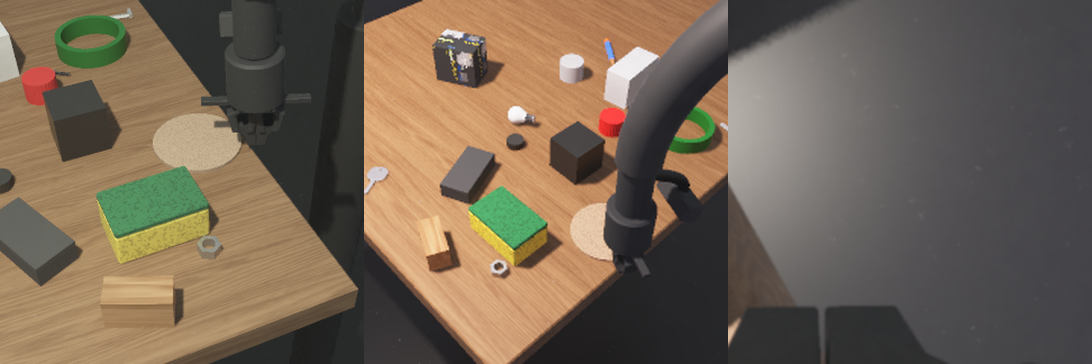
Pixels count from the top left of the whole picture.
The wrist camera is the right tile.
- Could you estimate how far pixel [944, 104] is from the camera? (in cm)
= 102.6
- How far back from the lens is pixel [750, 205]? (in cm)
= 101.7
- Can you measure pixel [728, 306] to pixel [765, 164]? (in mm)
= 913
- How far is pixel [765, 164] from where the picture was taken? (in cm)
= 100.5
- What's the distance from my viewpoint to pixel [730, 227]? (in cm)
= 11.5
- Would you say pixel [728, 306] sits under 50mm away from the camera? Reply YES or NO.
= NO
